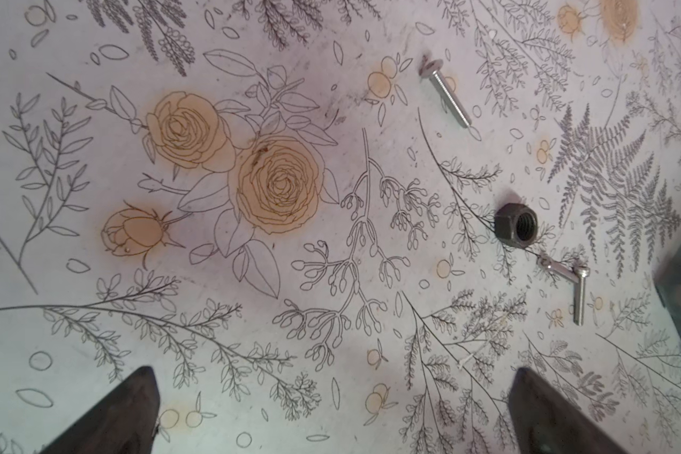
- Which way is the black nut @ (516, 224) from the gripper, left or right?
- right
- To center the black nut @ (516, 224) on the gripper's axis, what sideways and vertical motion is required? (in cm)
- right 10.0 cm / down 2.6 cm
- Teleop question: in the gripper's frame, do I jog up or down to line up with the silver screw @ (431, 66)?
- up
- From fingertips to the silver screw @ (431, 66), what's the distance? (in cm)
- 14.1 cm
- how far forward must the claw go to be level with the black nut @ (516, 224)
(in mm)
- 107 mm
